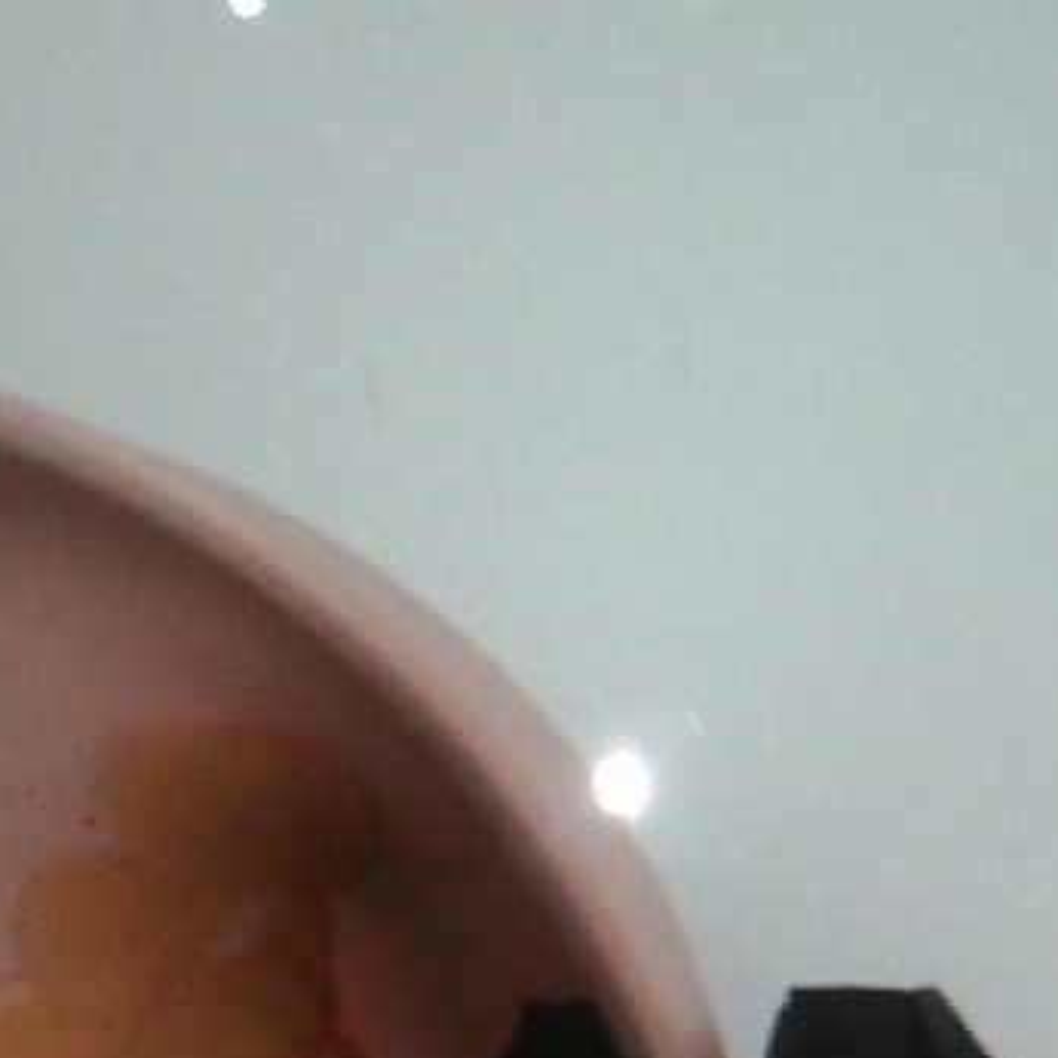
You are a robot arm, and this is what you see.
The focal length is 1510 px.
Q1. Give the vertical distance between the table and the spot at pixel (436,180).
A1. 0 mm.

